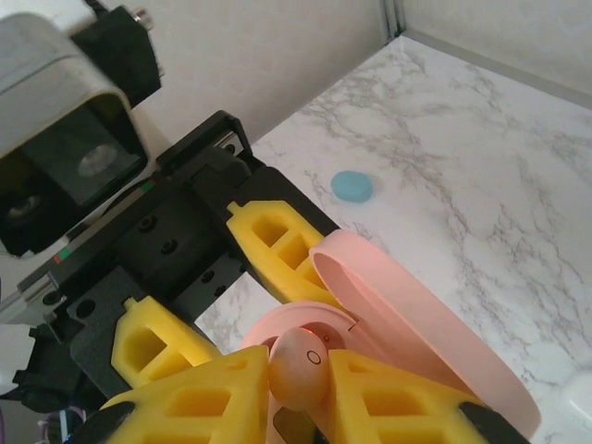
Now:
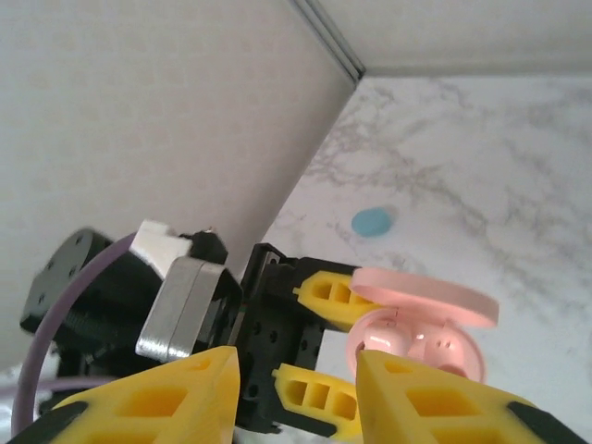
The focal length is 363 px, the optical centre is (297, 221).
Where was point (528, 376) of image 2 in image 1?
hidden
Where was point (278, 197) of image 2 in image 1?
[263, 124]
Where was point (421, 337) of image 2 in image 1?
moved
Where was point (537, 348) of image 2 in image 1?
hidden
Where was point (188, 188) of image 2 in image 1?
[170, 71]
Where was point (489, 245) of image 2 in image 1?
[462, 254]
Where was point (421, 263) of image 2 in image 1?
[387, 246]
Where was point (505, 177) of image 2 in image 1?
[504, 193]
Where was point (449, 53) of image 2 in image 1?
[500, 45]
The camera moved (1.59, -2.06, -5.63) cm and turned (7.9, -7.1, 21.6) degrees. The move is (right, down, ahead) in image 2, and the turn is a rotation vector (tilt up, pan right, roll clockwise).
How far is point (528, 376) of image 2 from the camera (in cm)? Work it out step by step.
Match in image 1: hidden, so can't triangulate
Depth by eye ≈ 37.4 cm
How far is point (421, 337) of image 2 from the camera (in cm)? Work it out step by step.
Match in image 1: it moved, so can't triangulate
Depth by eye ≈ 15.9 cm
